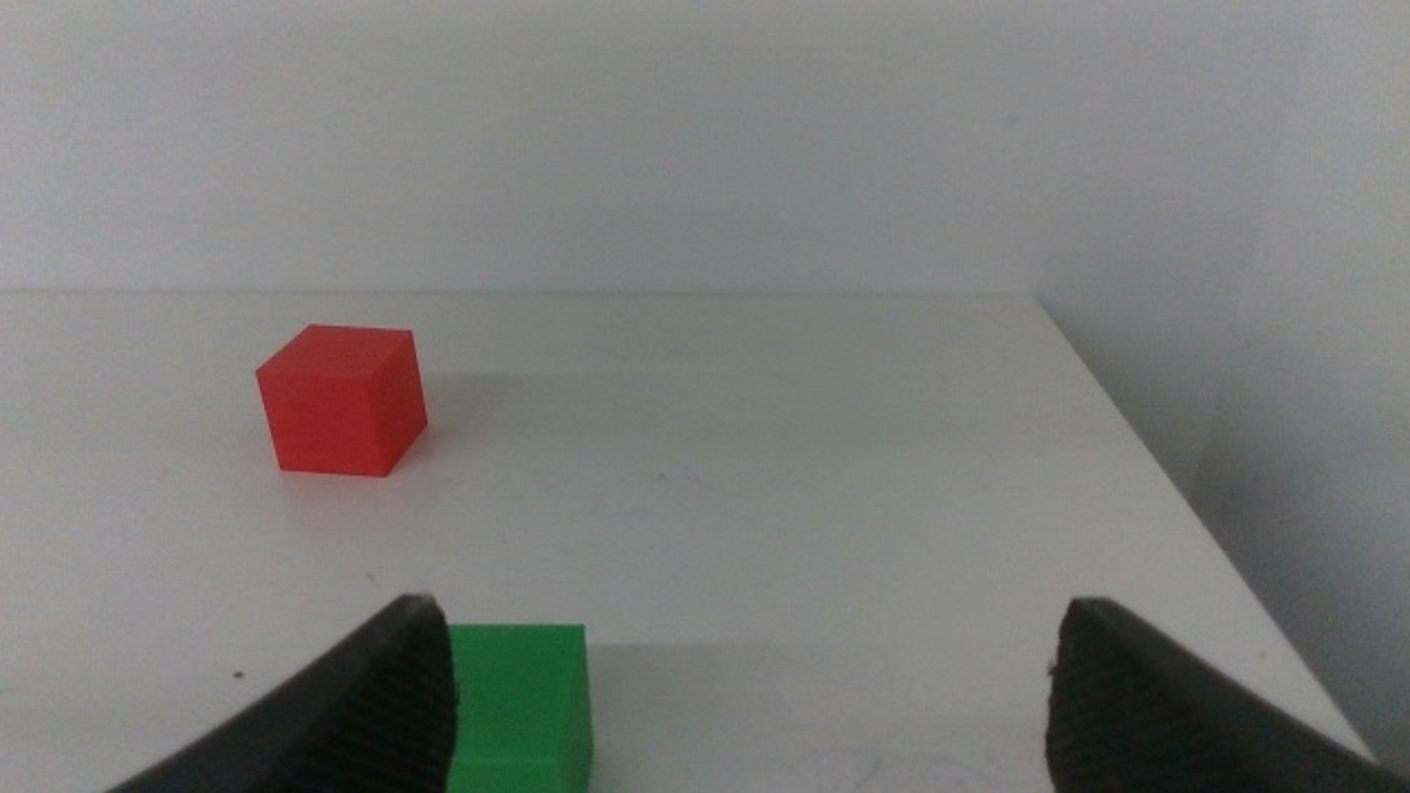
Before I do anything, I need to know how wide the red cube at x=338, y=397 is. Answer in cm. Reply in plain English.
The width across the red cube at x=338, y=397 works out to 7.3 cm.

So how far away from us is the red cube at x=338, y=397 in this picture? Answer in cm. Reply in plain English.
The camera sees the red cube at x=338, y=397 at a depth of 44.1 cm.

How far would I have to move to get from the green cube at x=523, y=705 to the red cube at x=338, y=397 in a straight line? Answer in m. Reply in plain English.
The red cube at x=338, y=397 lies at a distance from the green cube at x=523, y=705 of about 0.225 m.

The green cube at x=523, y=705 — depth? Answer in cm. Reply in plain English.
Looking through the camera, the green cube at x=523, y=705 is about 26.5 cm away.

